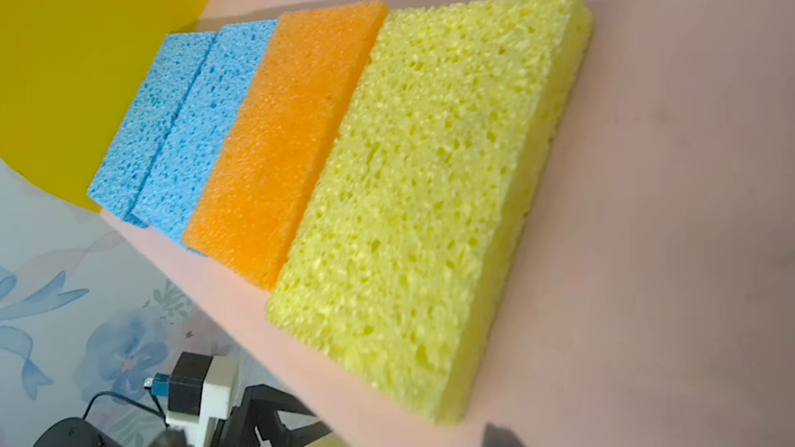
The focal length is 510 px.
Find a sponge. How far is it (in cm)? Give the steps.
Location: (388, 291)
Opposite edges: (360, 376), (485, 0)
Apparent size = √((485 − 360)² + (376 − 0)²) = 396 px
True size ≈ 12.0 cm
Depth = focal length × true size / apparent size = 510 × 12.0 / 396 = 15.5 cm
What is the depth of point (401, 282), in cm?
15.1
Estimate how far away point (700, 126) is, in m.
0.13
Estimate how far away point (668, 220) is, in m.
0.12
